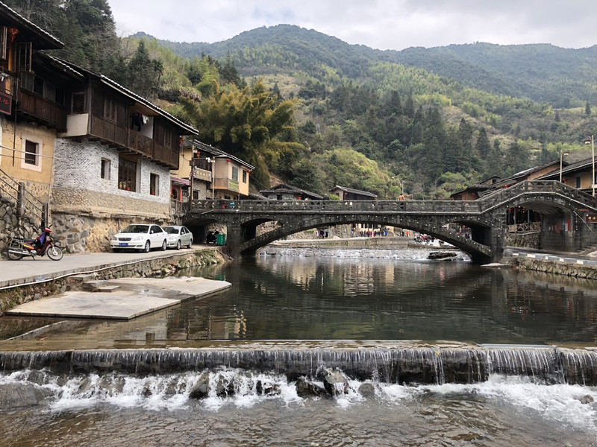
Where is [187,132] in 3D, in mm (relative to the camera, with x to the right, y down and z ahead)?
(-9896, -8097, 35844)

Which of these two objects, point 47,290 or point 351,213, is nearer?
point 47,290

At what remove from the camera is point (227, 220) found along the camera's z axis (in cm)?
3869

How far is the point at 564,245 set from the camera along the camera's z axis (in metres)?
36.9

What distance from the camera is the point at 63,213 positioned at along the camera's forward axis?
23.5 metres

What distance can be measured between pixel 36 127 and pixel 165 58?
63.6 meters

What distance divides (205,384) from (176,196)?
3625 cm

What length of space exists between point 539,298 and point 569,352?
10979mm

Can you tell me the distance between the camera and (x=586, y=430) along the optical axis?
7574 mm

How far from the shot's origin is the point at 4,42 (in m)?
18.2

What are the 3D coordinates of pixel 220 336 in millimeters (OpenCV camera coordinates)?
(-2190, 3175, 11273)

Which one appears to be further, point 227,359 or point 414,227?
point 414,227

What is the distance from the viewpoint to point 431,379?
955cm

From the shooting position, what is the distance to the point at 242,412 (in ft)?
26.4

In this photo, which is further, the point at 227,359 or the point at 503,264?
the point at 503,264

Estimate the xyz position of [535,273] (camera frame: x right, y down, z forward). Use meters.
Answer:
(17.89, 3.80, 30.31)

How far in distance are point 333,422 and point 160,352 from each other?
164 inches

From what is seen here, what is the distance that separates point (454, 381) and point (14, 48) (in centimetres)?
2363

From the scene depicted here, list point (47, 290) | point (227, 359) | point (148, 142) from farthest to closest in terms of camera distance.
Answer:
point (148, 142)
point (47, 290)
point (227, 359)

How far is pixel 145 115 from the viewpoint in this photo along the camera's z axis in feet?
98.0

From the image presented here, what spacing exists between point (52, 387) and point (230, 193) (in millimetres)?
45281

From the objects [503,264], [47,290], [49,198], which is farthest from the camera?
[503,264]

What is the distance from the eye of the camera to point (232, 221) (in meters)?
38.6
